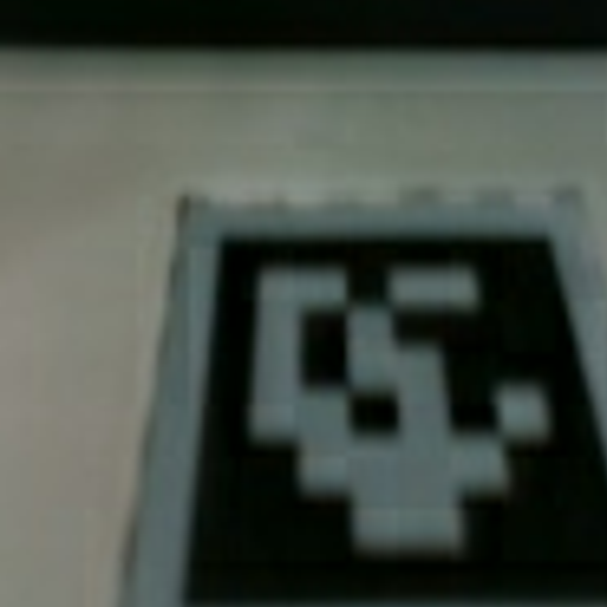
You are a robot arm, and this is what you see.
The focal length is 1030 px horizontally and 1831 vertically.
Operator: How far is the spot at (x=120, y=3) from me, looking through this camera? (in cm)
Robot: 7.2cm
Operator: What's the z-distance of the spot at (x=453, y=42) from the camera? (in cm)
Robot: 7.3cm
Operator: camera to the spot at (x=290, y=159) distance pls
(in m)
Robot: 0.063m
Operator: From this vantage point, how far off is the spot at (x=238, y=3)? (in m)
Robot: 0.072m
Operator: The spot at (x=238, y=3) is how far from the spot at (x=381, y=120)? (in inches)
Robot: 0.5in
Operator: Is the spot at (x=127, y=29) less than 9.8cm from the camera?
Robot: yes
